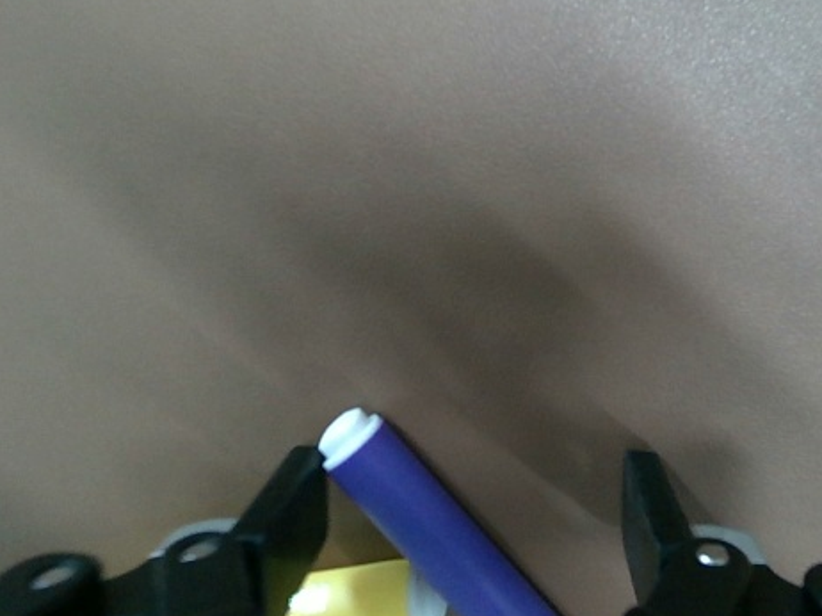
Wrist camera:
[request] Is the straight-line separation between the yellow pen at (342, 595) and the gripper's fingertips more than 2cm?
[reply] yep
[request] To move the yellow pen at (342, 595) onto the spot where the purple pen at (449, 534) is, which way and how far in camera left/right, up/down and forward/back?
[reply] right by 2.4cm; up by 1.6cm; back by 0.6cm
